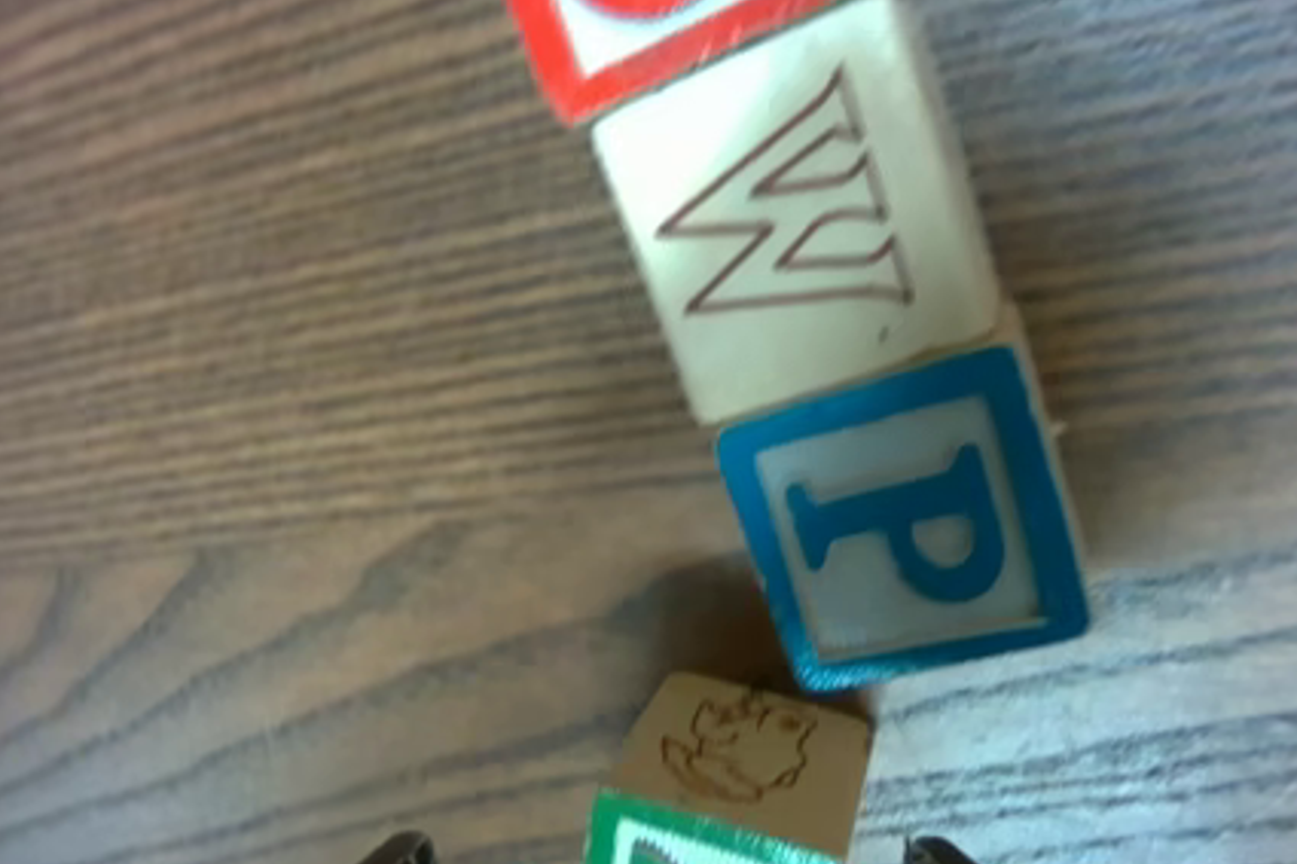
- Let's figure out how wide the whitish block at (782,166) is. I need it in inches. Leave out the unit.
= 1.2
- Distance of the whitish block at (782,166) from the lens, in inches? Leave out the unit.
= 3.4
